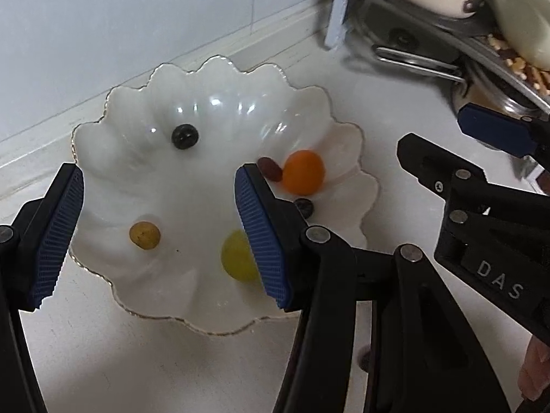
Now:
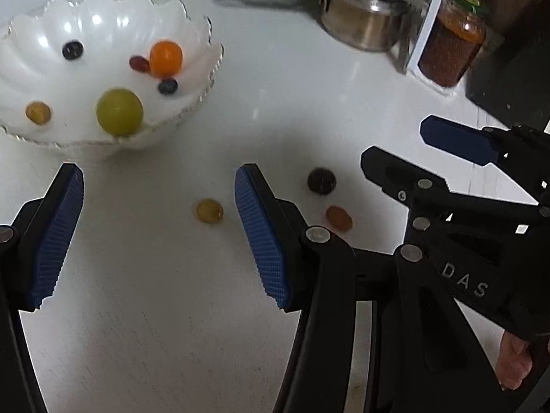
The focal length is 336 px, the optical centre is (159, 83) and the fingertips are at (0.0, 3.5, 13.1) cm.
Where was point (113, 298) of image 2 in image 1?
out of view
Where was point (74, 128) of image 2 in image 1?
[189, 253]
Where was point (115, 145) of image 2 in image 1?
[245, 304]
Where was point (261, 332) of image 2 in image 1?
out of view
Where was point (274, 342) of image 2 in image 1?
out of view
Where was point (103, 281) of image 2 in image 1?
out of view
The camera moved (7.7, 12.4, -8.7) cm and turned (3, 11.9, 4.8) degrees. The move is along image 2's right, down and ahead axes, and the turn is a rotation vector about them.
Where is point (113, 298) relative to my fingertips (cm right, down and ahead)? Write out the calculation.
In image 1: out of view, so can't triangulate
Estimated depth ≈ 22.6 cm
Right of the camera ≈ -3.6 cm
Down from the camera ≈ 17.1 cm
Offset = (right, down, depth) − fingertips = (-3.6, 17.1, 22.6) − (0.0, 3.5, 13.1) = (-3.6, 13.6, 9.5) cm
Between the fingers? no
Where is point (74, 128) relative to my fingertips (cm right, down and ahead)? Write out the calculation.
In image 1: (189, 253)
Lens distortion: too large to triangulate
Estimated depth ≈ 36.0 cm
Right of the camera ≈ -9.4 cm
Down from the camera ≈ 4.9 cm
Offset = (right, down, depth) − fingertips = (-9.4, 4.9, 36.0) − (0.0, 3.5, 13.1) = (-9.4, 1.4, 22.9) cm
Between the fingers? no
